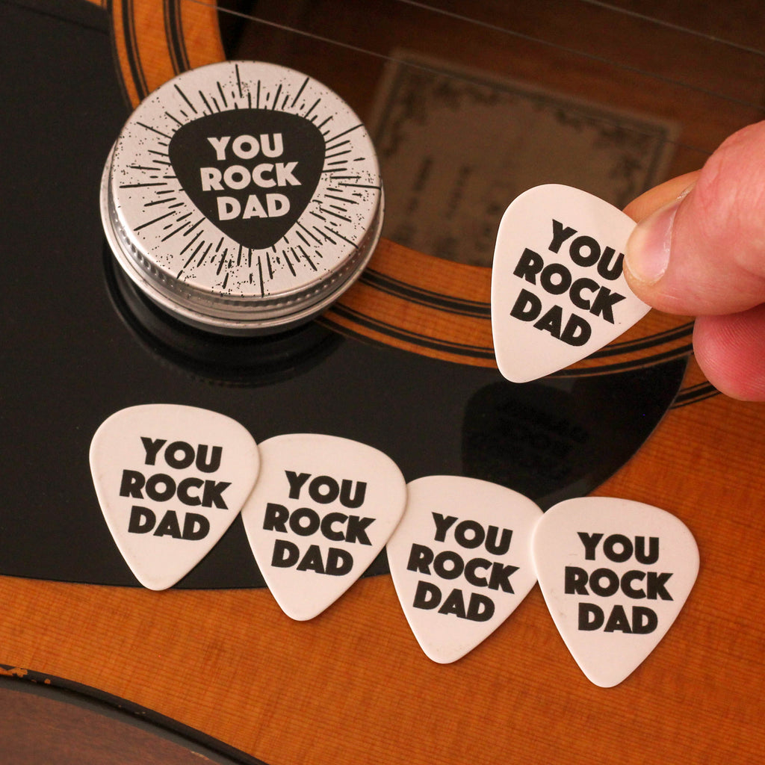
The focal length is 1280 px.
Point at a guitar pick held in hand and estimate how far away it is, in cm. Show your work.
Pixel: (559, 281)
Edge pixels: (536, 379), (578, 189)
Size in the image = √((578 − 536)² + (379 − 189)²) = 195 px
Actual size ≈ 2.9 cm
Depth = focal length × actual size ÷ size in the image = 1280 × 2.9 ÷ 195 = 19.0 cm
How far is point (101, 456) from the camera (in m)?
0.194
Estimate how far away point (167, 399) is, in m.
0.199
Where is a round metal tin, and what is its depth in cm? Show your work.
Pixel: (243, 196)
Edge pixels: (101, 196), (381, 196)
Size in the image = 381 − 101 = 280 px
Actual size ≈ 4.2 cm
Depth = focal length × actual size ÷ size in the image = 1280 × 4.2 ÷ 280 = 19.2 cm
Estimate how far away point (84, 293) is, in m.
0.203
